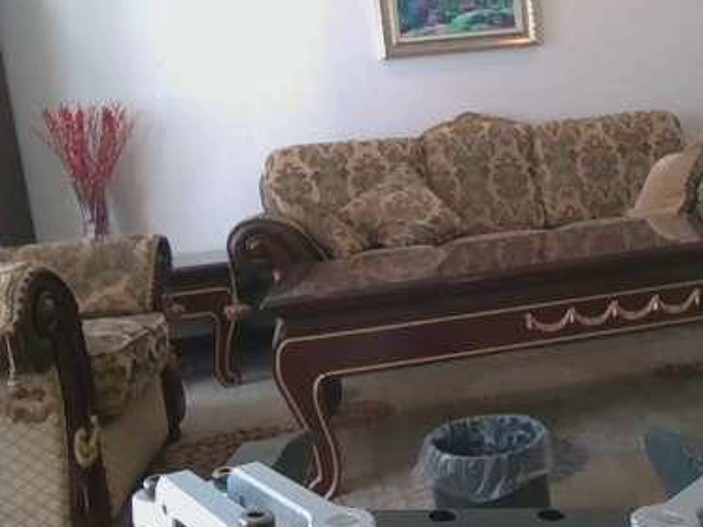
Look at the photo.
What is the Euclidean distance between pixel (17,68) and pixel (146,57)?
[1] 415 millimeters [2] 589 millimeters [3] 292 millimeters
2
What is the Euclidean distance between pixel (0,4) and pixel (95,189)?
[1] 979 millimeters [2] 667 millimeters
1
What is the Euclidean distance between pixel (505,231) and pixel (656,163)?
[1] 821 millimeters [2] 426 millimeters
1
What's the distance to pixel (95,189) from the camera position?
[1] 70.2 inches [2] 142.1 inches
2
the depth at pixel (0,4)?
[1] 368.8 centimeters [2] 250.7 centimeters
1
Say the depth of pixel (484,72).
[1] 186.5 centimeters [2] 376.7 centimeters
2
